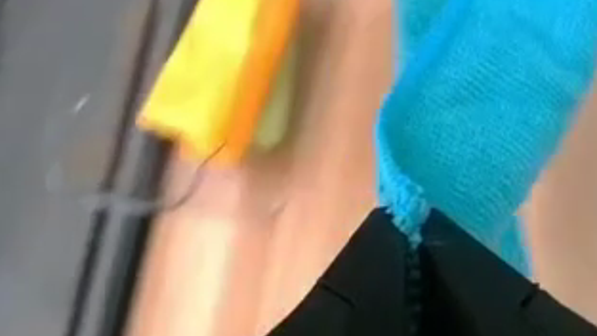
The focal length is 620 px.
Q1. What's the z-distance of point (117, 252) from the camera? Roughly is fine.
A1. Roughly 58 centimetres.

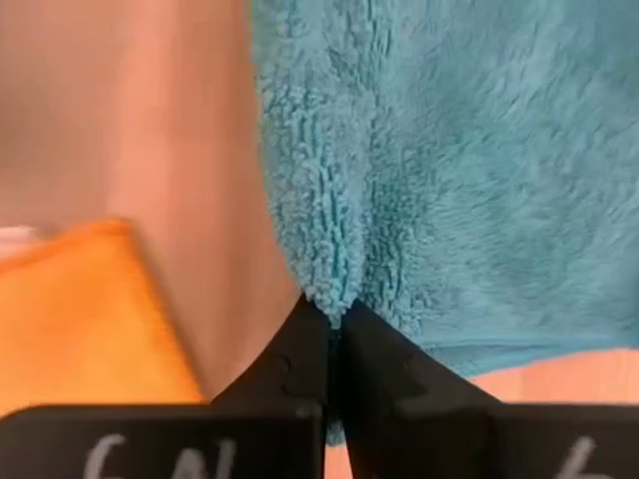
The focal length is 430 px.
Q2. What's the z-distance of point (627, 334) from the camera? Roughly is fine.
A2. Roughly 15 centimetres.

